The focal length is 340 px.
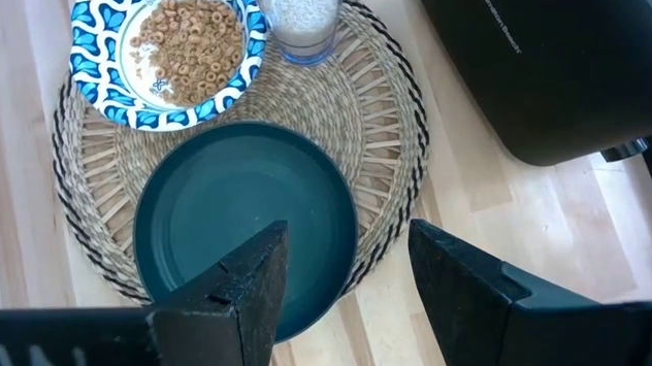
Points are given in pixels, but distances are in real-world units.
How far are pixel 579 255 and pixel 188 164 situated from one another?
38.9 cm

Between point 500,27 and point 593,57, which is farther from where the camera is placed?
point 500,27

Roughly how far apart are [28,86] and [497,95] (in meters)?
0.48

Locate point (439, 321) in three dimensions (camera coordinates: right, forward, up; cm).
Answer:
(2.9, 8.5, -3.5)

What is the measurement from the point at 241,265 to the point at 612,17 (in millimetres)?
237

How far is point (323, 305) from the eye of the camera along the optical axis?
0.30 m

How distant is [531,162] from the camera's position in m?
0.32

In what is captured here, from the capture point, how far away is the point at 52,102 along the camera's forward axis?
0.35 m

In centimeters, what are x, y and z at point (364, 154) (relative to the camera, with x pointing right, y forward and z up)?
(3.9, 33.9, 2.9)

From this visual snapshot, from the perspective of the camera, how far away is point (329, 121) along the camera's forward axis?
343mm

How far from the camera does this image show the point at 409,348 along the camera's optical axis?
31.9 centimetres

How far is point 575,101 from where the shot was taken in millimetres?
229

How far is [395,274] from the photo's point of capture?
1.073 feet

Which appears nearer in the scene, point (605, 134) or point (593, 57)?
point (593, 57)

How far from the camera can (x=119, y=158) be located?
33.9cm

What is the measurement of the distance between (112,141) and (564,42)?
398mm

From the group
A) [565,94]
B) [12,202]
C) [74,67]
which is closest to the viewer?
[565,94]

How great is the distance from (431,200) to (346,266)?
11.0 centimetres

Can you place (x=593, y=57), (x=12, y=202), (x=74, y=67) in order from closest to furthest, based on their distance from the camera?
(x=593, y=57) < (x=74, y=67) < (x=12, y=202)

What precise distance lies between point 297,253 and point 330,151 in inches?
4.15

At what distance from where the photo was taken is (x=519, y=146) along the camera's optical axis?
1.022ft

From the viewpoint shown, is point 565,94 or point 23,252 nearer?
point 565,94

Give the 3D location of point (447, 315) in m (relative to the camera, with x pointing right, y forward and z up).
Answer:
(0.029, 0.081, -0.032)
